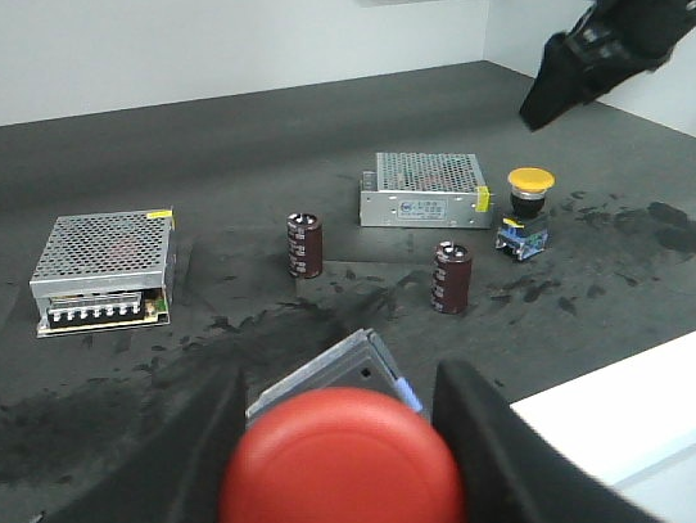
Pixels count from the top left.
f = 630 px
Query: Is pixel x=403, y=485 further away from the camera than pixel x=380, y=300?
[A] No [B] Yes
Result: A
Query: Please tell me the depth of pixel x=39, y=152 as seen from the camera.
[A] 84.8 inches [B] 31.2 inches [C] 139.8 inches [D] 51.5 inches
Result: B
Query: I need to know: is pixel x=530, y=482 over 5 inches from the camera?
[A] No [B] Yes
Result: A
Query: How far does pixel x=444, y=488 lie from the point of view of this shot?
[A] 3.5 inches [B] 2.4 inches
Result: A
Query: is pixel x=442, y=476 nearer to camera compared to pixel x=297, y=337
[A] No [B] Yes
Result: B
Query: Distance, pixel x=380, y=300 to pixel x=39, y=152?
[A] 10.4 inches [B] 40.3 inches [C] 5.2 inches [D] 20.4 inches
Result: D
